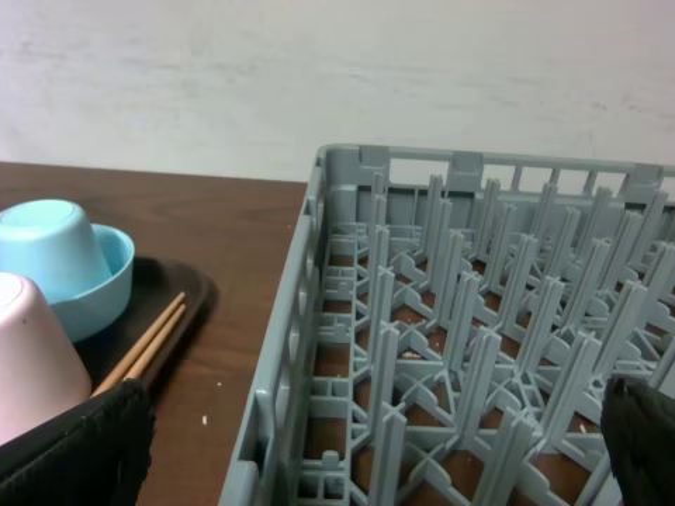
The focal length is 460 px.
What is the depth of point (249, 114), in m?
0.55
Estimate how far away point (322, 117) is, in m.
0.55
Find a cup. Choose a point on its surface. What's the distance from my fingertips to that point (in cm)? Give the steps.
Where the fingertips would meet: pixel (366, 418), depth ≈ 9.5 cm
Cup: pixel (48, 250), depth ≈ 29.4 cm
Forward = object depth − fingertip depth = 29.4 − 9.5 = 19.9 cm
Right of the fingertips ≈ -20.7 cm
Down from the fingertips ≈ -3.5 cm
Distance = √(forward² + right² + down²) = √(19.9² + (-20.7)² + (-3.5)²) = 28.9 cm
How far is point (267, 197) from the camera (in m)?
0.55
